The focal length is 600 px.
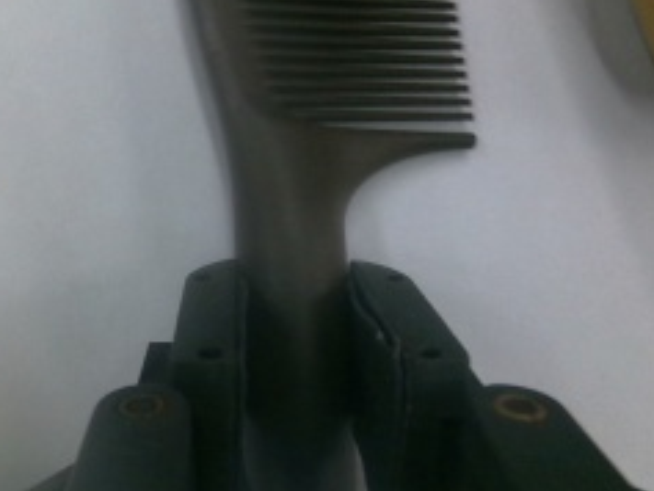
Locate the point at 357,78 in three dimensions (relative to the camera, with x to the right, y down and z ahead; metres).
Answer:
(0.004, -0.025, 0.093)

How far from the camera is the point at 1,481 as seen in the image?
10.2cm

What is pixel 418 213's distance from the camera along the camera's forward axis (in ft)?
0.378

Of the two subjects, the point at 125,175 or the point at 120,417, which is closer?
the point at 120,417

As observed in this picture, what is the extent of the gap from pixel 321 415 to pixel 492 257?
0.048m

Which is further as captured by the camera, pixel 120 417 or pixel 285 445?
pixel 285 445

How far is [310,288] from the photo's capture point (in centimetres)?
8.9

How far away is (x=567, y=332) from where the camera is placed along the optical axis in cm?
11.7

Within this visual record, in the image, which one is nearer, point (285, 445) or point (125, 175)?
point (285, 445)

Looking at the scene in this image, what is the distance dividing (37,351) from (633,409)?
0.364ft

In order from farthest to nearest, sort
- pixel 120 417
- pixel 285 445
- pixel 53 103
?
pixel 53 103 → pixel 285 445 → pixel 120 417

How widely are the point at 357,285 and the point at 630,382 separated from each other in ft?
0.201

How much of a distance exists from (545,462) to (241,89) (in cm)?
6.3

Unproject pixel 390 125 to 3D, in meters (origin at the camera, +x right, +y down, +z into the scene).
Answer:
(0.009, -0.018, 0.095)

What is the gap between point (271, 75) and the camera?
0.091m

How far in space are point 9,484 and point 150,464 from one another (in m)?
0.065

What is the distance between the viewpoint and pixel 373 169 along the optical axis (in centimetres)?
9.8

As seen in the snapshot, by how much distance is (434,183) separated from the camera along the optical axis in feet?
0.381

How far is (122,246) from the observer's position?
108mm

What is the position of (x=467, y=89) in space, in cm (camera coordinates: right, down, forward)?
(2.5, -2.8, 11.5)

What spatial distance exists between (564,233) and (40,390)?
102mm

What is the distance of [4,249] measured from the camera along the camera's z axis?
0.105m

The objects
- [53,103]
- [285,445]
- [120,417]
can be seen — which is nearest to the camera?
[120,417]
